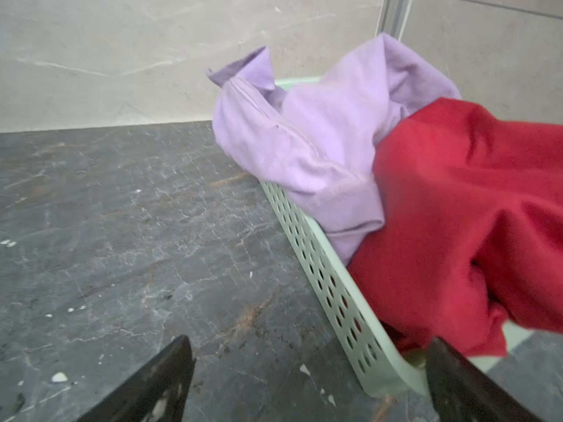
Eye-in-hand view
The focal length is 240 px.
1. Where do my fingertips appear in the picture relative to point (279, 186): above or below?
The fingertips appear below point (279, 186) in the picture.
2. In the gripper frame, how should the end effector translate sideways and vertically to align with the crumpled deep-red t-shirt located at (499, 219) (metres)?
Move the gripper 0.065 metres right and 0.049 metres up.
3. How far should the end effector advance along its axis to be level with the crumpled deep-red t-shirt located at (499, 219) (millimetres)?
9 millimetres from the fingertips.
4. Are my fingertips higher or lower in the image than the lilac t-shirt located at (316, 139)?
In the image, the fingertips appear lower than the lilac t-shirt located at (316, 139).
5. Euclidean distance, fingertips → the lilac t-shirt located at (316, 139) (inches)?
About 4.4 inches.
